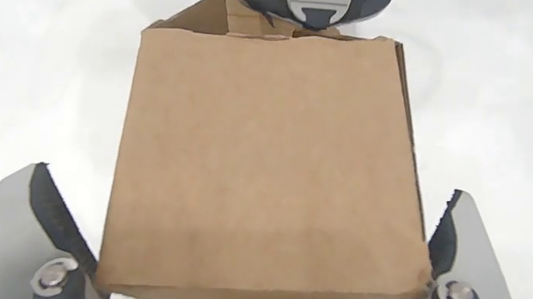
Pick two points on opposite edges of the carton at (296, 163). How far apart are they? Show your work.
Real size ≈ 8.3 cm
Endpoints: (123, 132), (419, 186)
Apparent size = √((419 − 123)² + (186 − 132)²) = 301 px
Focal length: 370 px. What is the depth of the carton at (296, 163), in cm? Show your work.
Depth = focal length × real size / apparent size = 370 × 8.3 / 301 = 10.2 cm
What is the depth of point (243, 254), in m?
0.088
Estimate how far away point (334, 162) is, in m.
0.099
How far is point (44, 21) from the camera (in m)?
0.222
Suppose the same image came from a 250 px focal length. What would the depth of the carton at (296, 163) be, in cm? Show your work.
Depth = focal length × real size / apparent size = 250 × 8.3 / 301 = 6.9 cm
